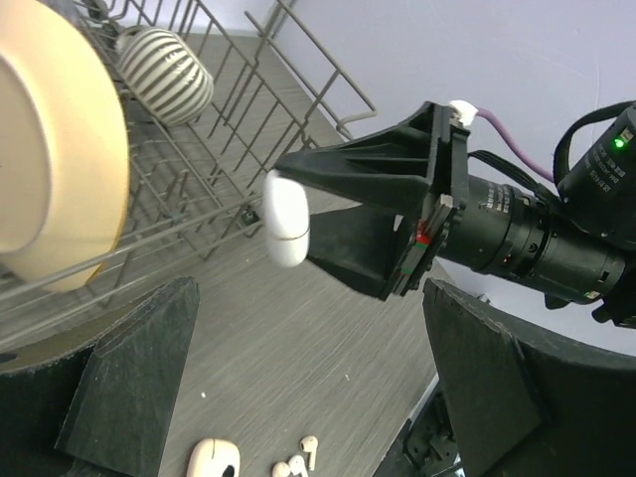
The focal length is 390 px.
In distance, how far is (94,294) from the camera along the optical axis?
372 mm

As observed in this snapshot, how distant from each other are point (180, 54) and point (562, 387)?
1.455 ft

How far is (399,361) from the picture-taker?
21.96 inches

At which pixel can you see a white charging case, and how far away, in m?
(286, 219), 0.192 m

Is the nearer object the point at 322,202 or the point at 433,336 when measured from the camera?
the point at 433,336

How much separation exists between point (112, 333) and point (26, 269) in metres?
0.24

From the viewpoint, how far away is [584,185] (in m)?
0.20

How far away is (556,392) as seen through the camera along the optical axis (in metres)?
0.07

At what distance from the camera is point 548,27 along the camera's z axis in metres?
0.57

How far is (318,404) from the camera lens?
1.465 ft

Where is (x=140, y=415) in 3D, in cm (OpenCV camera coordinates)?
(-4.7, 4.6, 10.1)

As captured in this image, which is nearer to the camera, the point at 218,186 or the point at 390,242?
the point at 390,242

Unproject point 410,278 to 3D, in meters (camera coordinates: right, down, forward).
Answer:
(0.055, 0.023, 0.235)

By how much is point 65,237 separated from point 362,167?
0.19m

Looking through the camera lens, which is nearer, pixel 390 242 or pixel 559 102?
pixel 390 242

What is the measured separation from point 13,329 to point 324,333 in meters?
0.32

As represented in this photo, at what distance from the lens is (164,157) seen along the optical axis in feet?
1.64

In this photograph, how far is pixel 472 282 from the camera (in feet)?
2.60
